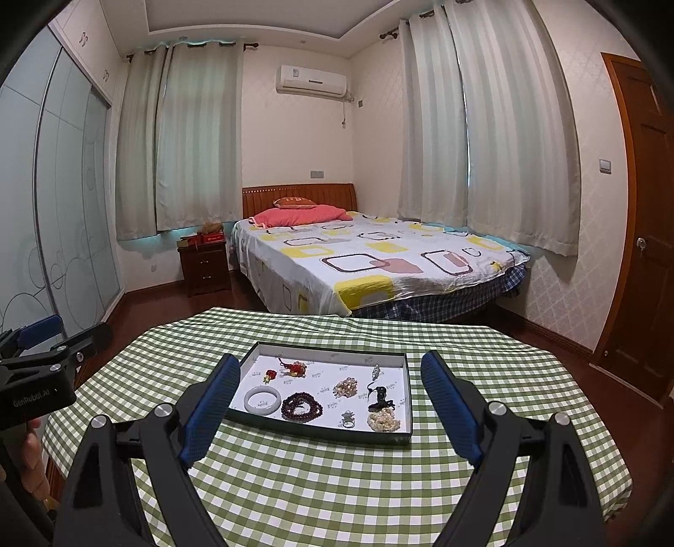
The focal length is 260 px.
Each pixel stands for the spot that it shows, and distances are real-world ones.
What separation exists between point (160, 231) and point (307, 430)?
250.7 centimetres

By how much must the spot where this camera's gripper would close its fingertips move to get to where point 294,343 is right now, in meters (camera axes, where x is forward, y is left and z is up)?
(0.496, 0.085, -0.098)

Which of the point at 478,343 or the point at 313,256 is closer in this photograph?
the point at 478,343

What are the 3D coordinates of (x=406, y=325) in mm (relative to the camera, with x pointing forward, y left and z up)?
(722, -226, -108)

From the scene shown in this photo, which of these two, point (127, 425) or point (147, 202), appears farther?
point (147, 202)

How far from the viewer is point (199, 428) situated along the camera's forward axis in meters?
0.072

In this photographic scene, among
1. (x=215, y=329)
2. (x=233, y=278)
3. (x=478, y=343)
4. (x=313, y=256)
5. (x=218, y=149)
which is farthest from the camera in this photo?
(x=233, y=278)

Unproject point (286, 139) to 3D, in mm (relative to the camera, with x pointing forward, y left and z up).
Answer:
(2548, 476, 1683)

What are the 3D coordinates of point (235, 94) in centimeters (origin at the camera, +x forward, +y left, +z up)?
(197.4, 96.3, 199.8)

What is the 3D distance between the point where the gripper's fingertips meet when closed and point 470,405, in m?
0.073

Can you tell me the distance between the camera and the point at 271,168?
101.87 inches

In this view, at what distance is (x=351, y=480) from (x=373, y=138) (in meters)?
3.036

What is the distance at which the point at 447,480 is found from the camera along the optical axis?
10.23 inches

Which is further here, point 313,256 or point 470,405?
point 313,256

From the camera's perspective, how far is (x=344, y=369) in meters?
0.522

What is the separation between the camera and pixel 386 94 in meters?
2.140

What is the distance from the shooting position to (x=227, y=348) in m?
0.600

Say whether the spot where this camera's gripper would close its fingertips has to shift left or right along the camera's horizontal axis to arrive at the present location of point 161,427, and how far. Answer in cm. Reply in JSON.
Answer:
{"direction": "left", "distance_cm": 5.6}

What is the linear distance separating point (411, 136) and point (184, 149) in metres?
2.160

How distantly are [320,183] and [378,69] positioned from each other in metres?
1.620

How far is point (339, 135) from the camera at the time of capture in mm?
2803

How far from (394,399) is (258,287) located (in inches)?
56.51

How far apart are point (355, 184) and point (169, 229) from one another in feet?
7.279

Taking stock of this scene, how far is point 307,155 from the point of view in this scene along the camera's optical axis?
8.945 ft

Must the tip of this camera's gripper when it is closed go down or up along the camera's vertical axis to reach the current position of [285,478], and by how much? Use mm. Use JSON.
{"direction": "down", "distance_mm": 229}

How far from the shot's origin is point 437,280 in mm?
984

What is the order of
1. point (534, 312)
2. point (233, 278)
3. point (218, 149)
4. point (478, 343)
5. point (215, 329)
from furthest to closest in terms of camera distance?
point (233, 278) → point (218, 149) → point (534, 312) → point (215, 329) → point (478, 343)
